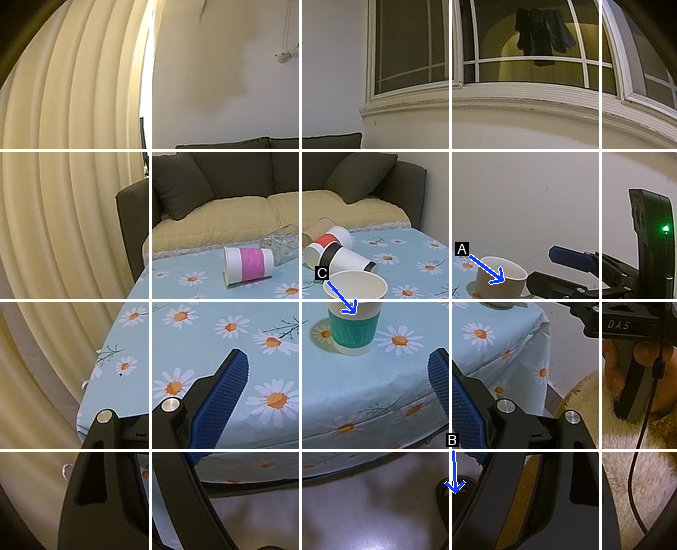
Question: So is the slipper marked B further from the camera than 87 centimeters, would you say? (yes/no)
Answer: No

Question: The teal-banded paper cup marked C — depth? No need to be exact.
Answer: 28 centimeters

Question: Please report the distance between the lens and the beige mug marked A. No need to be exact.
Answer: 39 centimeters

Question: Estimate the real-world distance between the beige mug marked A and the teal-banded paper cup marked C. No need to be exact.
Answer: 28 centimeters

